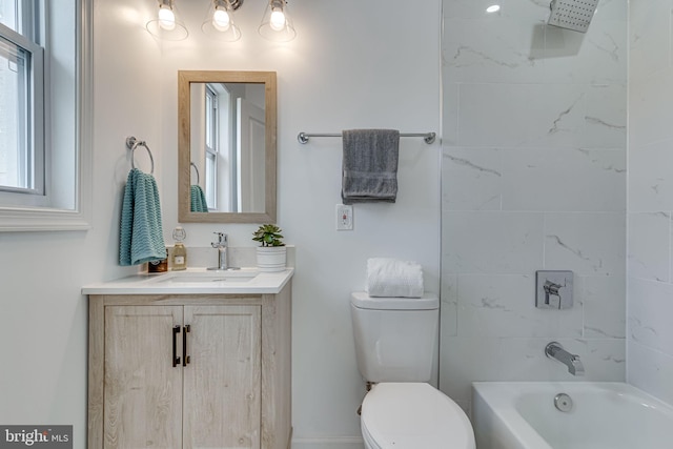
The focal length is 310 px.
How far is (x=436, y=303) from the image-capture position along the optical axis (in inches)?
54.1

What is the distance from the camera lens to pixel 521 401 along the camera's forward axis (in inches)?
54.6

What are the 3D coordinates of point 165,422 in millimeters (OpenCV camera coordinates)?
(-624, 722, 1123)

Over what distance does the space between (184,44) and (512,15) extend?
163cm

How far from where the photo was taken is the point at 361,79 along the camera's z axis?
155 cm

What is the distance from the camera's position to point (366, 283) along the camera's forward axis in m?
1.46

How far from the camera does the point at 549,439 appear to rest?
136cm

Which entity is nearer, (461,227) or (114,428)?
(114,428)

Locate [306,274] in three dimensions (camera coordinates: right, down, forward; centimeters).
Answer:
(-15, 25, 155)

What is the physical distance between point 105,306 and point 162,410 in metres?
0.43

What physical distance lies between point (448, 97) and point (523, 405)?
1.48 m

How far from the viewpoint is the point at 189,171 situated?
5.10ft

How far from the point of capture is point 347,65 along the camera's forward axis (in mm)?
1544

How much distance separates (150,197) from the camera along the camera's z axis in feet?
4.36

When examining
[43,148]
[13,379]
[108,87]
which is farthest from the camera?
[108,87]

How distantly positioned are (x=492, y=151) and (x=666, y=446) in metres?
1.38

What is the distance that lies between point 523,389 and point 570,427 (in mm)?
232

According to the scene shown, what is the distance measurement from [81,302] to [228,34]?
1.36 meters

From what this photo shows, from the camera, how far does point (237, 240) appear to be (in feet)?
5.14

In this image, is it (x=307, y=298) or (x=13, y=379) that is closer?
(x=13, y=379)

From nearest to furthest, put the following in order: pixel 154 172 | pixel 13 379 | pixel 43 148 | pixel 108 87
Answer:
pixel 13 379 → pixel 43 148 → pixel 108 87 → pixel 154 172

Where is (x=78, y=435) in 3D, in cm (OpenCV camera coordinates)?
(-91, 74, 108)

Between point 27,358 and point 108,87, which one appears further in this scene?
point 108,87
